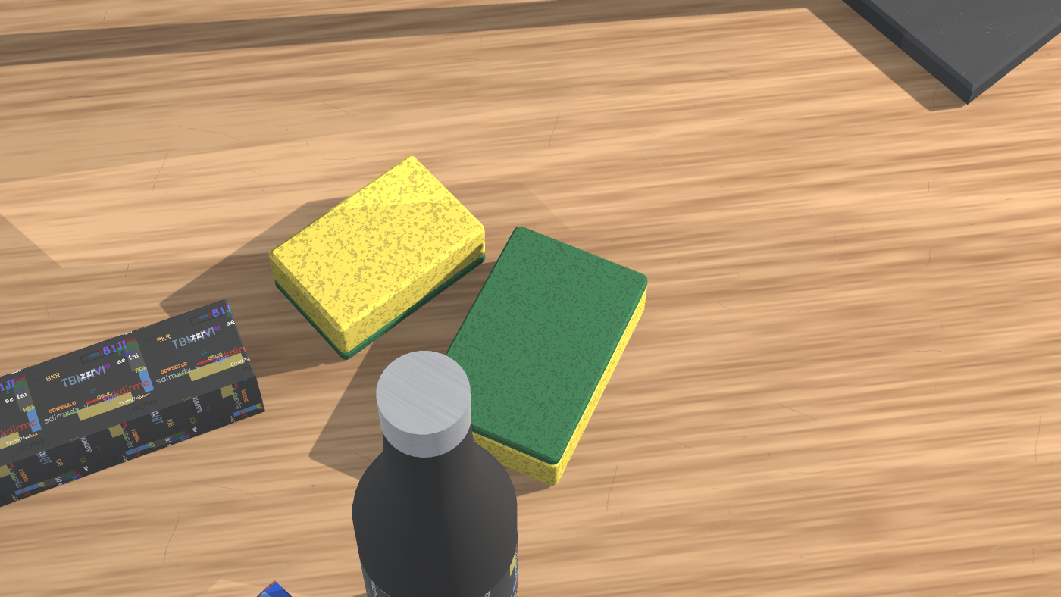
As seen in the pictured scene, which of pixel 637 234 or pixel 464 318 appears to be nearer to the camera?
pixel 464 318

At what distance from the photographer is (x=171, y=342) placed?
809 millimetres

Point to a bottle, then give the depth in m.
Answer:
[433,492], 0.610 m

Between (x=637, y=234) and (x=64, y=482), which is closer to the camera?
(x=64, y=482)

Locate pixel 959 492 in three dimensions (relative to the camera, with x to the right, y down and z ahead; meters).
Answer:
(0.192, 0.087, 0.815)

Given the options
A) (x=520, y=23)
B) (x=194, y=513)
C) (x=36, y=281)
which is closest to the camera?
(x=194, y=513)

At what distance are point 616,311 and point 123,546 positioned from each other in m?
0.242

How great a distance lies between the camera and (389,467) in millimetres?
610

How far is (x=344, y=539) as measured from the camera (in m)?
0.802

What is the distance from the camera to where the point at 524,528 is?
0.805 meters

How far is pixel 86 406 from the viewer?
31.23 inches

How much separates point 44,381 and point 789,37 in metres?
0.414

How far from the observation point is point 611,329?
0.823 meters

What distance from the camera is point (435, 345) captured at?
85.1cm

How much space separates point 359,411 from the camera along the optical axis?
83.4 centimetres

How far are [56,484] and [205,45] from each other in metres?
0.253

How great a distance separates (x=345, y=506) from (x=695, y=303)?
0.192 metres

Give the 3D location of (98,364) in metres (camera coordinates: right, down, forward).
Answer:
(-0.191, 0.029, 0.804)
